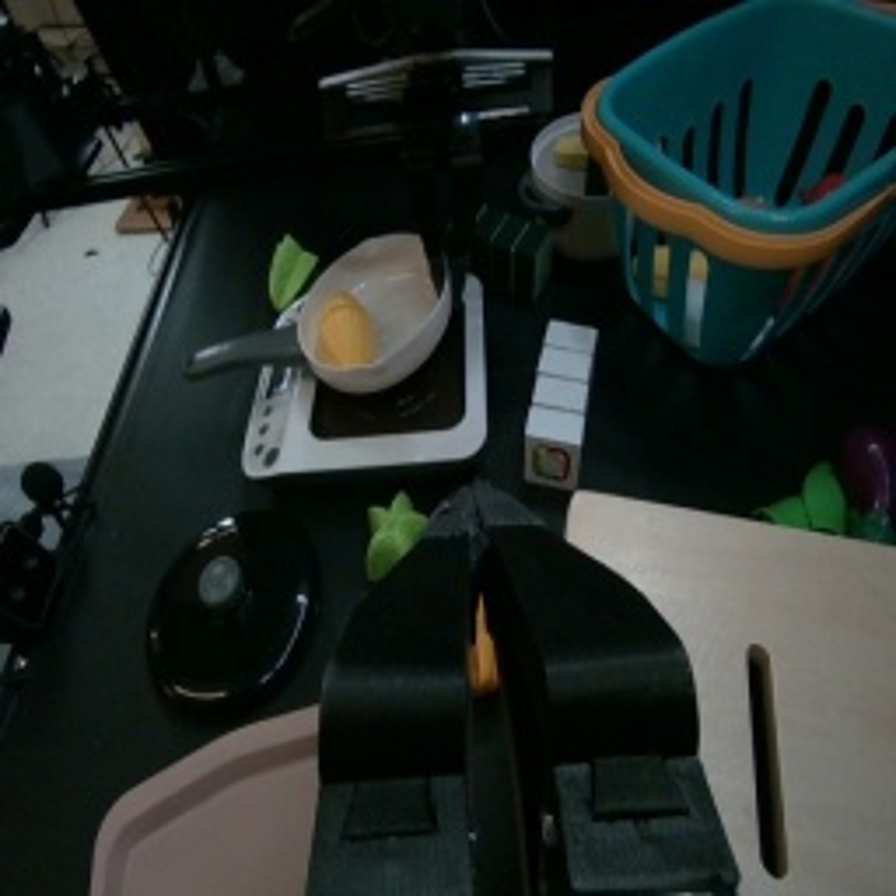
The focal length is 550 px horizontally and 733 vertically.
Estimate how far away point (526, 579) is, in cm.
9.7
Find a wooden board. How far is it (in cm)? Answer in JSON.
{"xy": [824, 607], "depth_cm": 20.4}
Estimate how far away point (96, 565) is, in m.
0.376
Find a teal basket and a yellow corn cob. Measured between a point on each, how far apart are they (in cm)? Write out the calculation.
Teal basket: at (715, 148), depth ≈ 47.0 cm
Yellow corn cob: at (348, 337), depth ≈ 38.0 cm
Offset across the image ≈ 32.9 cm
Depth offset = 47.0 − 38.0 = 9.0 cm
Distance = √(offset across the image² + depth offset²) = √(32.9² + 9.0²) = 34.1 cm
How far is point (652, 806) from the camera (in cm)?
7.0
